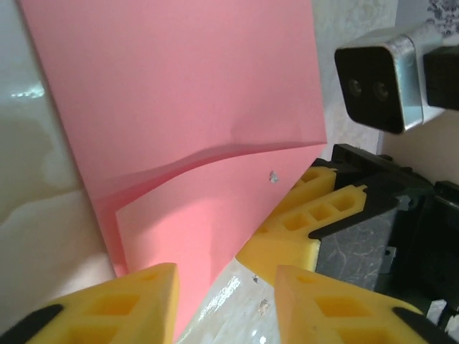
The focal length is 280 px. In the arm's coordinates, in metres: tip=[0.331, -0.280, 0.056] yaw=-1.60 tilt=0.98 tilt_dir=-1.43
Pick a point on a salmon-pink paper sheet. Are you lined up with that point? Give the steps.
Salmon-pink paper sheet: at (188, 99)
Going straight down, the gripper lands at: (175, 254)
Offset right in the picture ≈ 0.021 m
Offset up in the picture ≈ 0.055 m
Picture right, in the arm's axes = (cos(yaw), sin(yaw)) = (cos(-1.60), sin(-1.60)) = (-0.029, -1.000)
Picture up, in the arm's axes = (-sin(yaw), cos(yaw)) = (1.000, -0.029)
Move = offset right * picture right + offset up * picture up = 0.021 * (-0.029, -1.000) + 0.055 * (1.000, -0.029) = (0.054, -0.023) m
New position = tip + move = (0.331, -0.280) + (0.054, -0.023) = (0.385, -0.303) m
Distance to move = sqrt(0.054^2 + (-0.023)^2) = 0.059 m
Lined up (within 0.02 m)? 0.059 >= 0.02, so no
